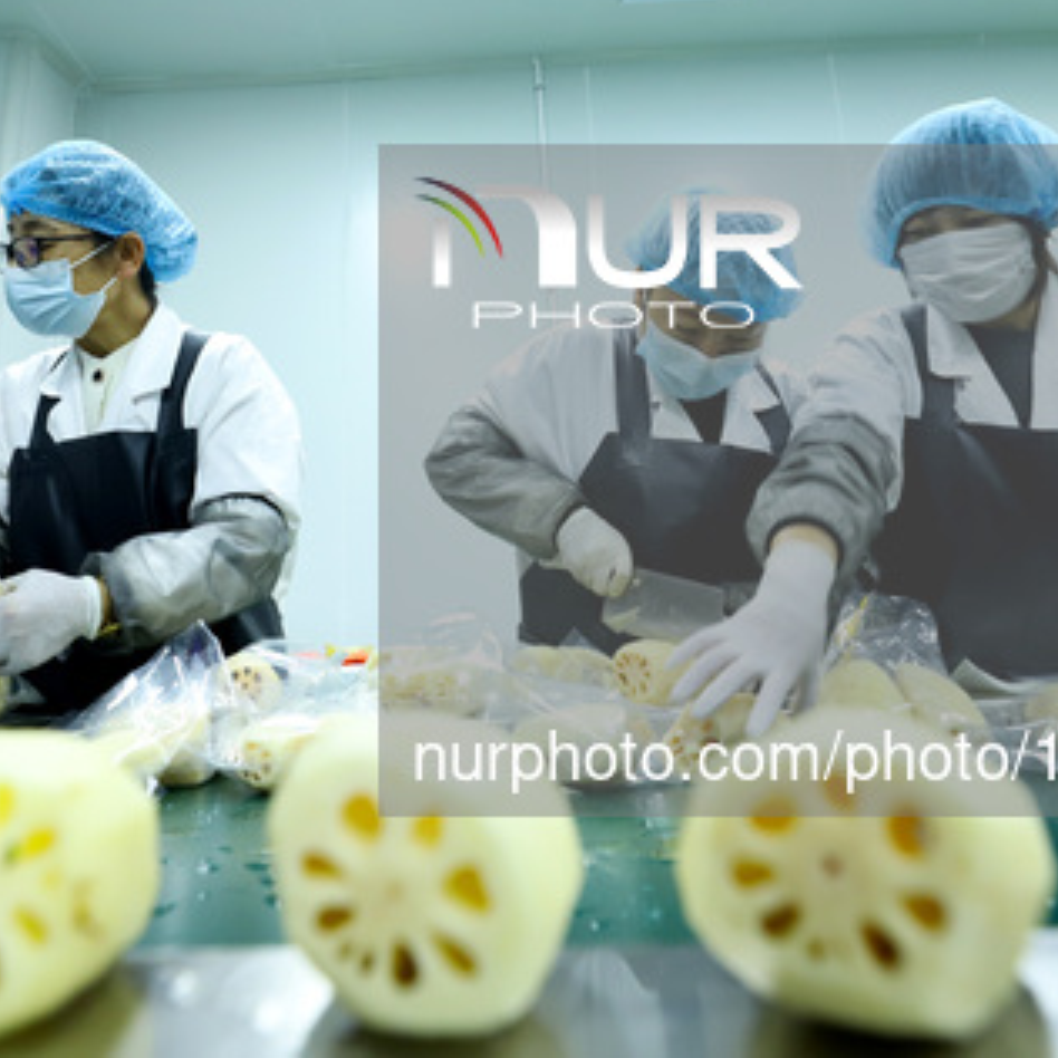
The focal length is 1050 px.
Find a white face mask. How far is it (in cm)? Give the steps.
Position in the image: (972, 272)
Edge pixels: (902, 276), (1036, 266)
Span in pixels = sqrt((1036 - 902)**2 + (276 - 266)**2) = 134 px
Actual span ~ 14.1 cm
Depth = focal length * actual span / span in pixels = 1050 * 14.1 / 134 = 110.5 cm
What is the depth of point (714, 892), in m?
0.401
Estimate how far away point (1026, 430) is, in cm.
107.9
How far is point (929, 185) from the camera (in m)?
1.134
